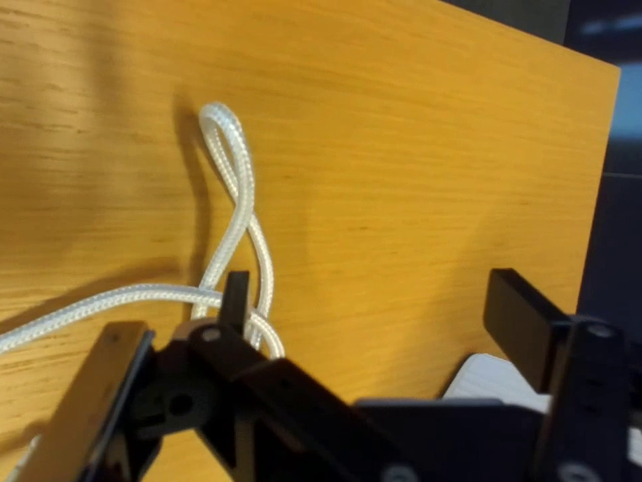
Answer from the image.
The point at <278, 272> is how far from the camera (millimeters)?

217 mm

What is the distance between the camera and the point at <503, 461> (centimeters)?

8.2 cm

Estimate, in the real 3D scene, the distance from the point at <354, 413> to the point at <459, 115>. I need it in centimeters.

22.7 cm

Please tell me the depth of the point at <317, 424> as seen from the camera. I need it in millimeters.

80 mm

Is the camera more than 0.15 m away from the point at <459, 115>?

Yes

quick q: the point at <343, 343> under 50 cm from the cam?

Yes

